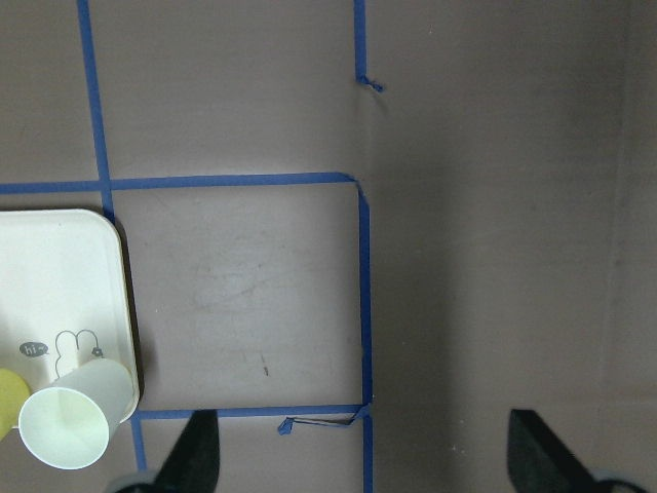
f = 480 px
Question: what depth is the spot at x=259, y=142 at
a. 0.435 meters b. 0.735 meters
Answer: a. 0.435 meters

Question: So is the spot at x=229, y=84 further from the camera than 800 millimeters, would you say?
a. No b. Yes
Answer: a. No

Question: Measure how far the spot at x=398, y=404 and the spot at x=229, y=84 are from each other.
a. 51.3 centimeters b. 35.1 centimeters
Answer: b. 35.1 centimeters

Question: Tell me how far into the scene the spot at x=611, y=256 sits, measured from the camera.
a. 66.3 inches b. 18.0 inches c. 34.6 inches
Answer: b. 18.0 inches

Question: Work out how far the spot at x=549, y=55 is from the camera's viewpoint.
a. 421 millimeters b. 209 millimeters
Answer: a. 421 millimeters

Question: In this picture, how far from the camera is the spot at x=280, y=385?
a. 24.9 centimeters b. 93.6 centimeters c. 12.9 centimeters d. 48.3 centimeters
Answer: d. 48.3 centimeters

